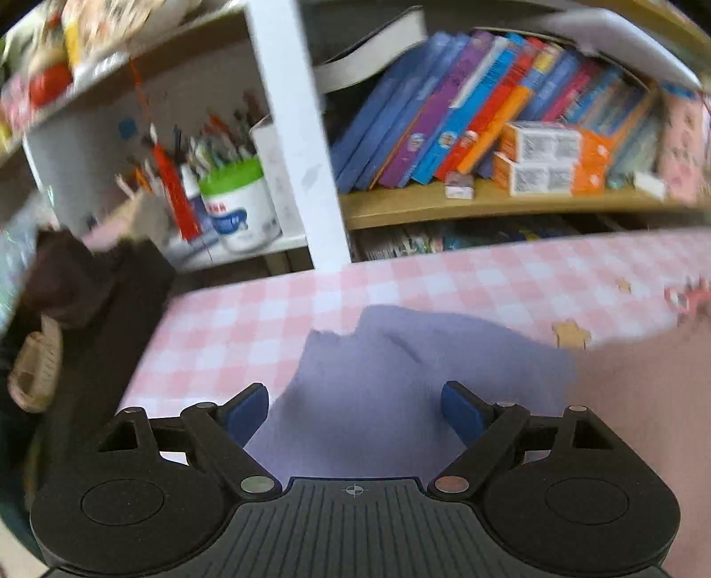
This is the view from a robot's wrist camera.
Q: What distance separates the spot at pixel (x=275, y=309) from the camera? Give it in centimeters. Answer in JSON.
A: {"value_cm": 30.5}
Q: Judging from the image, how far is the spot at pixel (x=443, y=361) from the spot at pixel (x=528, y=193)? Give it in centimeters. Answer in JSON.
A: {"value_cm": 24.4}
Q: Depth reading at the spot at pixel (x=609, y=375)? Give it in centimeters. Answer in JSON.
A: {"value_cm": 18.7}
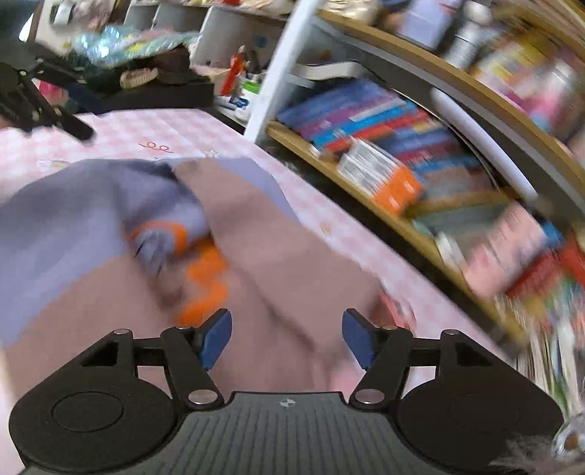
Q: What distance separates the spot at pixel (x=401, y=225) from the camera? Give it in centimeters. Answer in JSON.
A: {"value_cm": 48.3}
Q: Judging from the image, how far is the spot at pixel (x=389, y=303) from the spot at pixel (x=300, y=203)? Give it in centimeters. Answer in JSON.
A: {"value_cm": 21.5}
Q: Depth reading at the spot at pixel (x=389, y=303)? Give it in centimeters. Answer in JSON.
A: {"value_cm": 35.7}
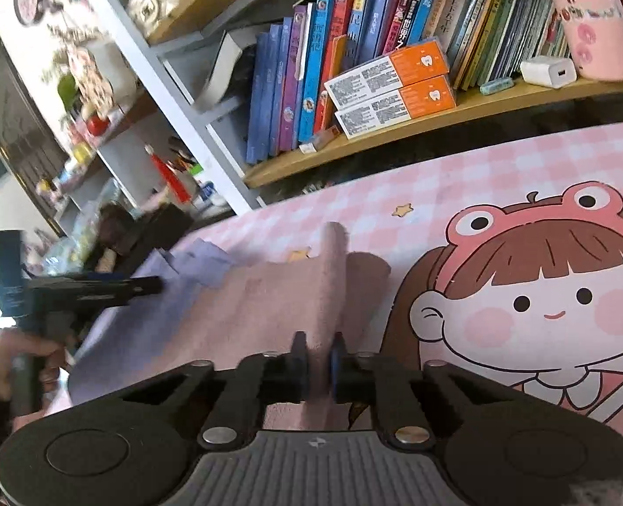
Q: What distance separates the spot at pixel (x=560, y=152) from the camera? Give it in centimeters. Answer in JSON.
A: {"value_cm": 22.1}
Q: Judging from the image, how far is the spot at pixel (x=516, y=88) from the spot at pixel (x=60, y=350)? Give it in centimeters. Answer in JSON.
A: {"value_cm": 54.4}
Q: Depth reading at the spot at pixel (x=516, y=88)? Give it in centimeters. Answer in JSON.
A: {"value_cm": 27.4}
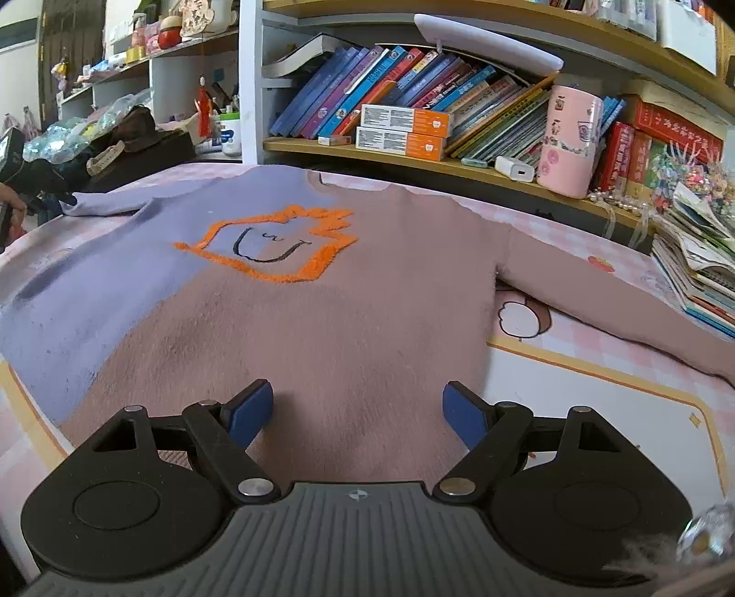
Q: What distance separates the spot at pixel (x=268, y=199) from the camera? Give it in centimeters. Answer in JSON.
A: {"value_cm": 39.2}
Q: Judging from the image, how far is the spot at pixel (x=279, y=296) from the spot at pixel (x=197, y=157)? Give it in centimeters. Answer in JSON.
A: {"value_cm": 71.2}
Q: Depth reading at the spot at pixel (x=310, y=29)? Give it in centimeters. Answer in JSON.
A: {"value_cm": 56.6}
